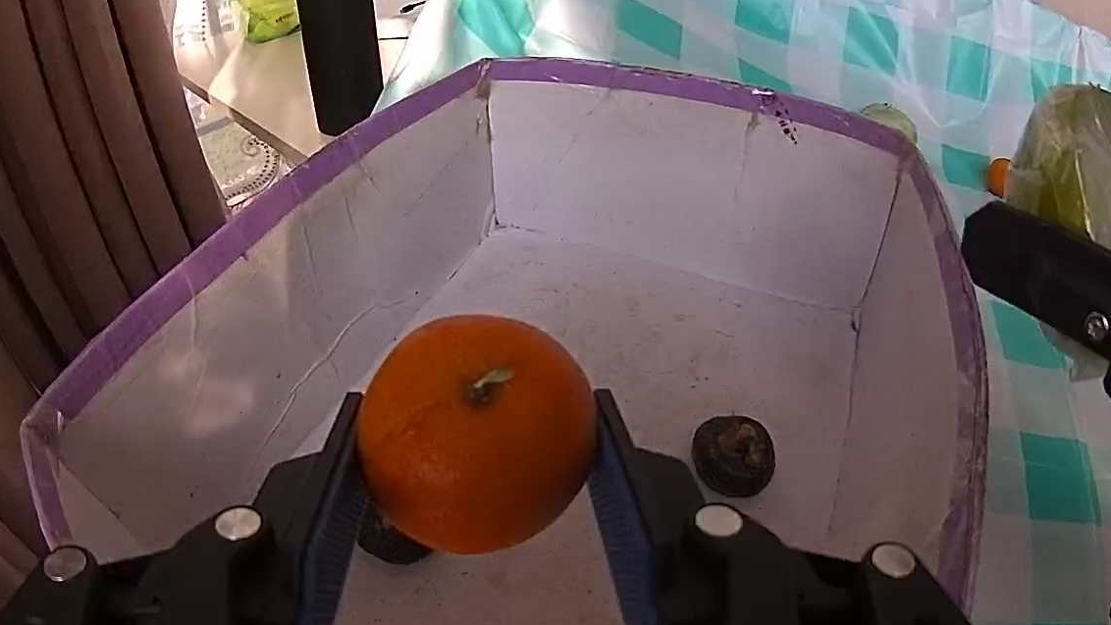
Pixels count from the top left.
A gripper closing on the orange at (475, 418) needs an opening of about 4.0 centimetres.
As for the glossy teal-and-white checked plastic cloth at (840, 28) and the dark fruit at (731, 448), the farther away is the glossy teal-and-white checked plastic cloth.
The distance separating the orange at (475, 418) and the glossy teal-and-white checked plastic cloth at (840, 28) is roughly 57.6 centimetres.
